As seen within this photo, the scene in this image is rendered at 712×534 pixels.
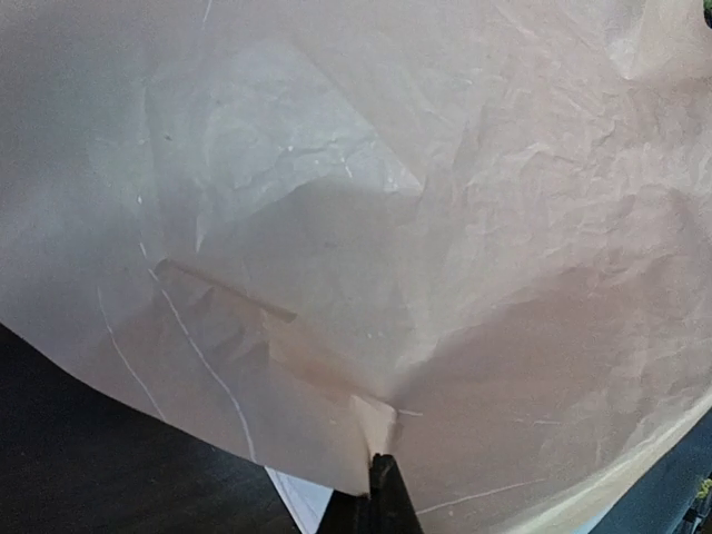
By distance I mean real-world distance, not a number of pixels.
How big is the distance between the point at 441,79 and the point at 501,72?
0.043m

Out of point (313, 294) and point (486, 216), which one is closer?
point (313, 294)

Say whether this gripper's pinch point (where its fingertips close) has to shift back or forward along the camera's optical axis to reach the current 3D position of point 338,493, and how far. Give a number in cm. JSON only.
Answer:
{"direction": "back", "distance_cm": 2.1}

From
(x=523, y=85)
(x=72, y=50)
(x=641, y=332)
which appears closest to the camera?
(x=72, y=50)

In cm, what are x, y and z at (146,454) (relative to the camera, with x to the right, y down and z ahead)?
(-9.9, 8.0, 13.7)

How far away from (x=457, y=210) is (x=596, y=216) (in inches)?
4.25

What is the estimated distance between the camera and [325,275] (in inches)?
6.30

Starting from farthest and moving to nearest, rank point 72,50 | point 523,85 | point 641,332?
point 641,332, point 523,85, point 72,50

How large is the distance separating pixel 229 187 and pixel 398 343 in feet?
0.336

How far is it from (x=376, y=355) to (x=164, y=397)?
98 mm

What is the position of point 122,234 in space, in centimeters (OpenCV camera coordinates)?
(-10.2, -1.9, 13.4)

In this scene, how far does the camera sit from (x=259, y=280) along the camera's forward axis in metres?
0.152

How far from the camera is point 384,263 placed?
0.555 ft

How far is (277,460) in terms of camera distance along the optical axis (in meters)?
0.147

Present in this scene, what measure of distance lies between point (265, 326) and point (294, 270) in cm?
2.6

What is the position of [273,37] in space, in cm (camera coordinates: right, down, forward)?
(-4.2, -11.1, 14.5)

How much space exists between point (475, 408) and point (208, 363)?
13.4 centimetres

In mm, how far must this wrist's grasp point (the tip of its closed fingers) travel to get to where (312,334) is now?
75

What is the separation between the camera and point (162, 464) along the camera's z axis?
140 mm

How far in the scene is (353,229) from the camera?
0.164 meters

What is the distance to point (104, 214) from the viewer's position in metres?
0.130

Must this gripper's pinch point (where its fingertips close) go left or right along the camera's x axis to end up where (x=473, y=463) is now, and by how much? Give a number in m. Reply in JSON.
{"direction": "right", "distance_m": 0.057}

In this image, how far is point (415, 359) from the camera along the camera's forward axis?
17.5 cm

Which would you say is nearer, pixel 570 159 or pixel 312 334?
pixel 312 334

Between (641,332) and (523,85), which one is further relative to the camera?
(641,332)

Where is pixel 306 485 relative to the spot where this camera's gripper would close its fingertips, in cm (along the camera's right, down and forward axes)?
(-3.0, 4.7, 6.8)

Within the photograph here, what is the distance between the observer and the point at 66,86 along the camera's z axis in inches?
4.49
